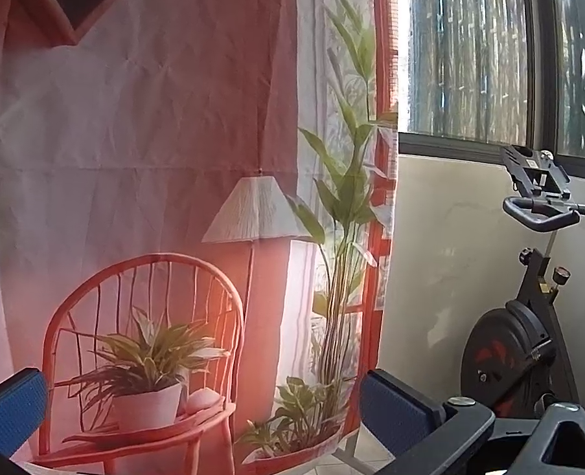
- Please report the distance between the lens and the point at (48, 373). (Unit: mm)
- 665 mm
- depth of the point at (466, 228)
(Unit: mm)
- 1680 mm
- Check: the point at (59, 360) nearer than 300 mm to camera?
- no
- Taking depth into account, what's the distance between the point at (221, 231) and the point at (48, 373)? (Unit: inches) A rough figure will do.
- 15 in
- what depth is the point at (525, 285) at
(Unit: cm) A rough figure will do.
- 139 cm
